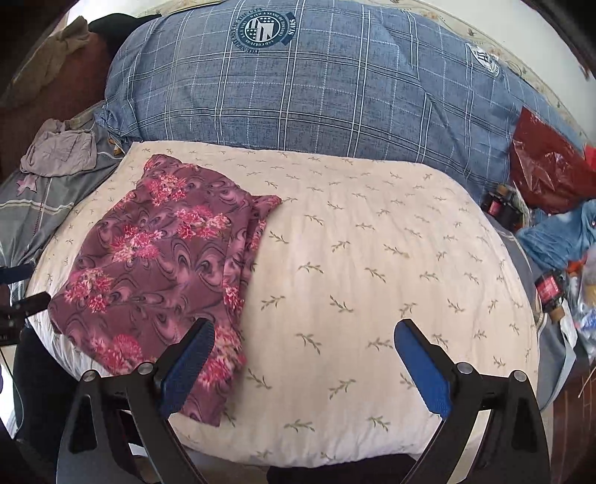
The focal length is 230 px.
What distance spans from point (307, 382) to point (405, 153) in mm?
445

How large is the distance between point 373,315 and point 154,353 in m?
0.22

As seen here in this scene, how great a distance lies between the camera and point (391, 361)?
189 mm

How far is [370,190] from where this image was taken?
14.58 inches

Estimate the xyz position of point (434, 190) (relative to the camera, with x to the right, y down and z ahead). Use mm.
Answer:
(268, -122, 384)

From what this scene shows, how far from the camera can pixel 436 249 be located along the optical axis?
0.954 feet

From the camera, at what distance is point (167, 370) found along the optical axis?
0.06 m

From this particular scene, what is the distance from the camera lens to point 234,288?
0.22 metres

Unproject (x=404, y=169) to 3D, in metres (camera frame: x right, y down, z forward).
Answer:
(0.217, -0.169, 0.415)

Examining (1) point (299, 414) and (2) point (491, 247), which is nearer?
(1) point (299, 414)

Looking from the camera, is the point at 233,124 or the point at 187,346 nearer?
the point at 187,346

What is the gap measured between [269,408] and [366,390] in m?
0.09

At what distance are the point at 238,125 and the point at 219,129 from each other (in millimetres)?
44

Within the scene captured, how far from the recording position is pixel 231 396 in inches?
6.48

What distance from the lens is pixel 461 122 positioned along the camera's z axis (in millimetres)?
351

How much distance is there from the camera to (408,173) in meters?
0.41

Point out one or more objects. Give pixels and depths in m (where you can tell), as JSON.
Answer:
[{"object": "blue checked pillow", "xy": [316, 85], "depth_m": 0.365}, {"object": "floral garment", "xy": [160, 253]}, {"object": "red plastic bag", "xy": [547, 171]}]
